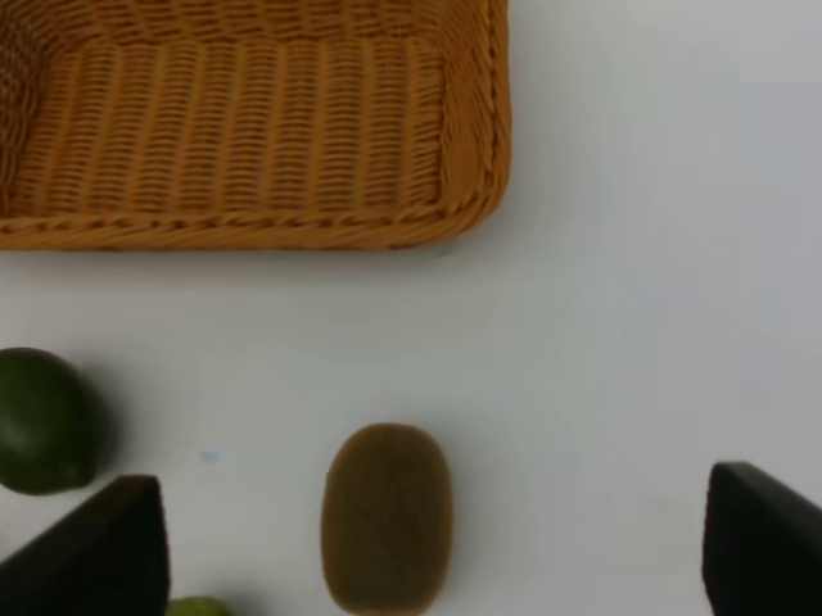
To stop the green fruit near (x=53, y=433) from being pushed sideways into the brown kiwi near (x=387, y=507), which side of the green fruit near (x=53, y=433) should a stopper go on, right or left, as the camera sees it?
A) left
B) right
Answer: B
Is the green fruit near (x=53, y=433) most distant from the left or right edge of the photo?
A) right
B) left
Answer: A
